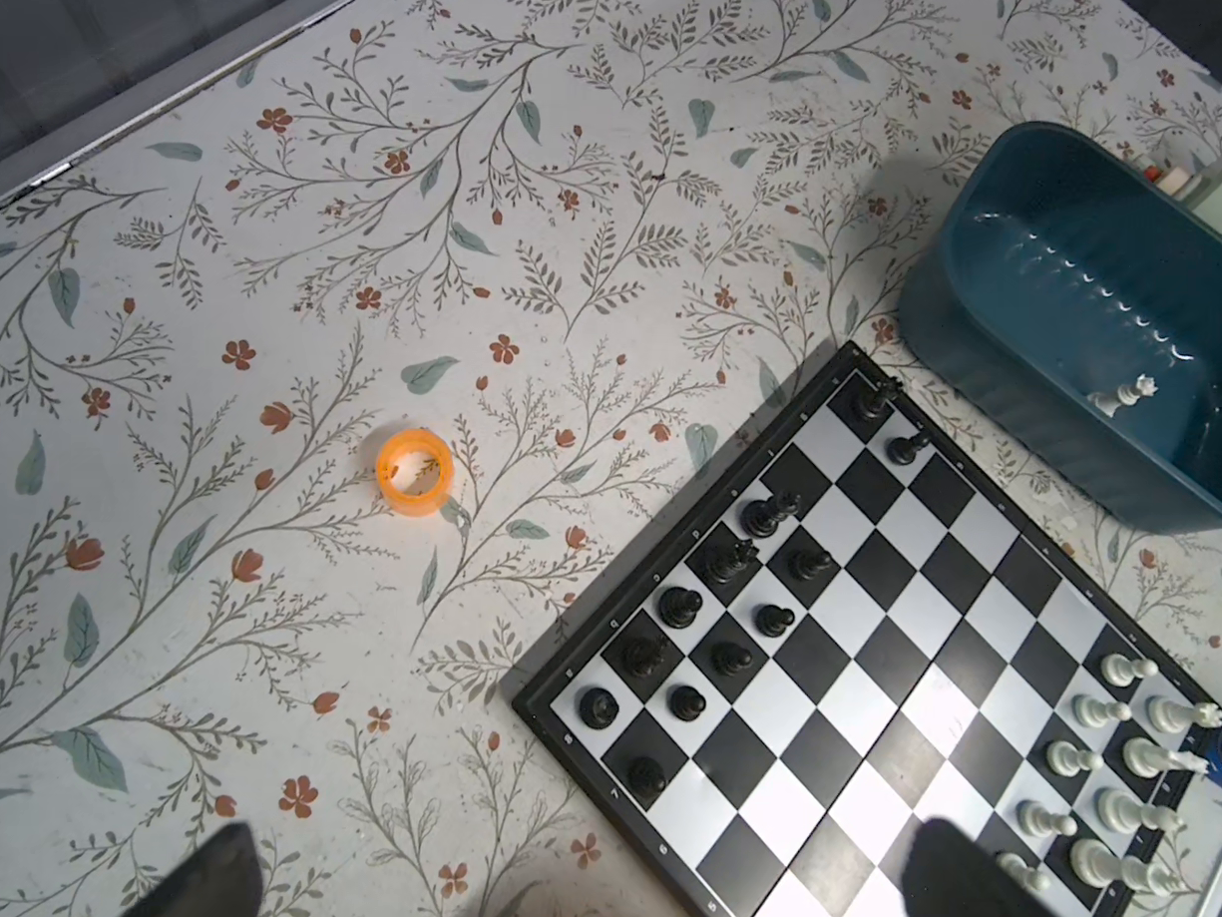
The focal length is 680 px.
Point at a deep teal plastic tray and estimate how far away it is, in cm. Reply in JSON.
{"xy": [1076, 285], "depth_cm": 46.2}
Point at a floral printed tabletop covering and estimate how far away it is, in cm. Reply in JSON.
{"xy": [39, 610], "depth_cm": 31.3}
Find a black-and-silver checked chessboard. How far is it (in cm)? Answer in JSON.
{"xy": [891, 717], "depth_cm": 34.4}
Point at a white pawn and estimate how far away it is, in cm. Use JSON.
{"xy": [1070, 759], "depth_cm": 34.3}
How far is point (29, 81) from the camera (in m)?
0.380
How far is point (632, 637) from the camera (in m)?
0.337
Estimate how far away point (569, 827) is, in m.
0.322
